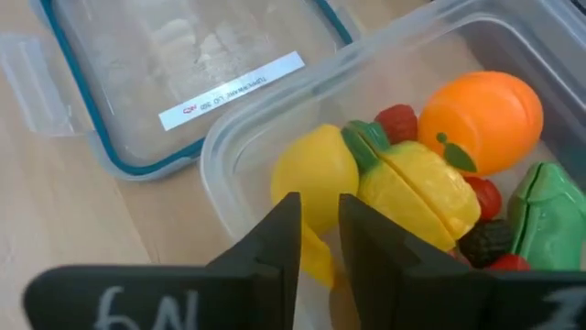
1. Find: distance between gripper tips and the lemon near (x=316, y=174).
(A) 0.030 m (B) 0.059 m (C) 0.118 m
(A)
